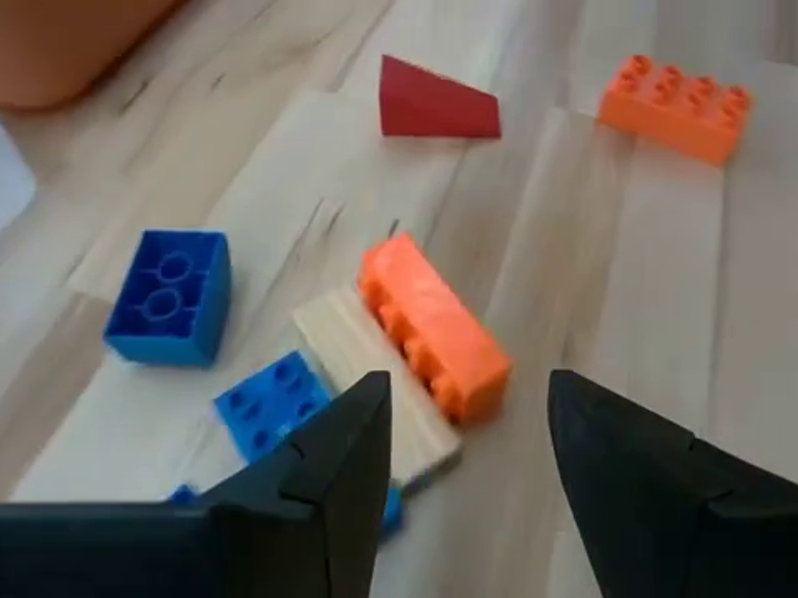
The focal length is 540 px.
Q1. What size is the orange studded block located at <456, 357> along its longest edge (centimetres)? Number only.
A1. 7.2

Q2. width of the orange studded block located at <456, 357> (centimetres)? Number only.
A2. 2.6

Q3. Estimate the distance between the camera and the blue block located at <165, 329>. Measure in centimetres. Number only.
A3. 19.2

Q4. Compare the red block located at <434, 107> with the orange studded block located at <456, 357>: which one is closer to the camera?
A4. orange studded block

